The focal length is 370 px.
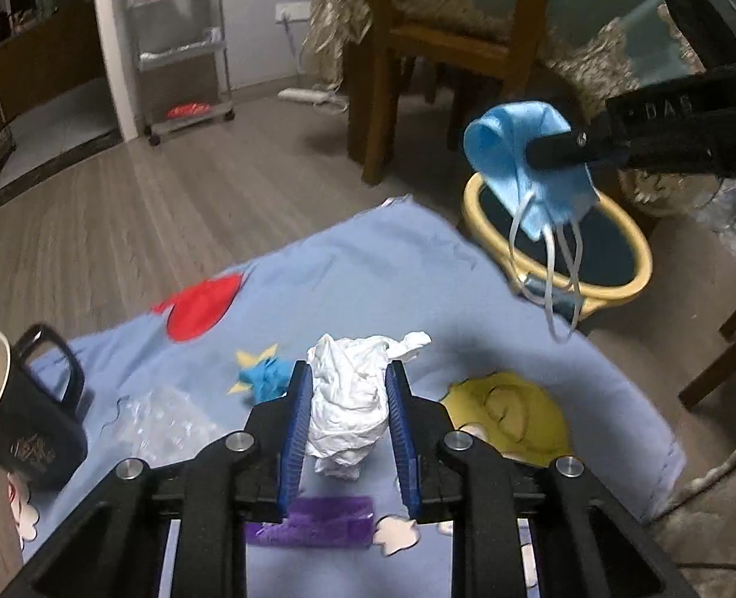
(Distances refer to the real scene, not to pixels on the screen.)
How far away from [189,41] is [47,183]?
0.770 meters

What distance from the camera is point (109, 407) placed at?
23.2 cm

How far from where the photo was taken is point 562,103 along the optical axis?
1.830 ft

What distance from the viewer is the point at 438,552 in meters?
0.195

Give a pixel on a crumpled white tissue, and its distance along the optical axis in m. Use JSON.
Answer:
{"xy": [354, 402], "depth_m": 0.136}

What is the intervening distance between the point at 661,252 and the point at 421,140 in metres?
0.845

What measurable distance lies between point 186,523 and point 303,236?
2.401 feet

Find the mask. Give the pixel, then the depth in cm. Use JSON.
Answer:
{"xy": [504, 157], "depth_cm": 18.0}

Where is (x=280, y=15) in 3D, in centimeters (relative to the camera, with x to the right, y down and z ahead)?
(-35.5, -119.9, 117.0)

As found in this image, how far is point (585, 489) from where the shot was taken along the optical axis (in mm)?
58

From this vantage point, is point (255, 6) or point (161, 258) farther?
point (255, 6)

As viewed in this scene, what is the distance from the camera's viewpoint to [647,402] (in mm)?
260

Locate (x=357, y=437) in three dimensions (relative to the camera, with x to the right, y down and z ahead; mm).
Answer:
(-4, 51, 128)

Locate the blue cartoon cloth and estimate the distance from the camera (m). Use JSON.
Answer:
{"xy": [354, 278], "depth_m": 0.348}

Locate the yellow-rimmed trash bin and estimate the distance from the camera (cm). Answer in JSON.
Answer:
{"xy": [615, 290], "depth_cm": 31.8}

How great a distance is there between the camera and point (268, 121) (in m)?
1.182

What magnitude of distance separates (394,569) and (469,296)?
0.800 ft

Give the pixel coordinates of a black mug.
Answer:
[10, 408]

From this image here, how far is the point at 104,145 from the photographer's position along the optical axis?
1107 mm

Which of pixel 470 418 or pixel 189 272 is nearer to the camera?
pixel 470 418

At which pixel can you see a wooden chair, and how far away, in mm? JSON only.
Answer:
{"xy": [449, 17], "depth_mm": 536}

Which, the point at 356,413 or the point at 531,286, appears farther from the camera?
the point at 531,286

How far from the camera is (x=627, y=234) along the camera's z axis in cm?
40.4
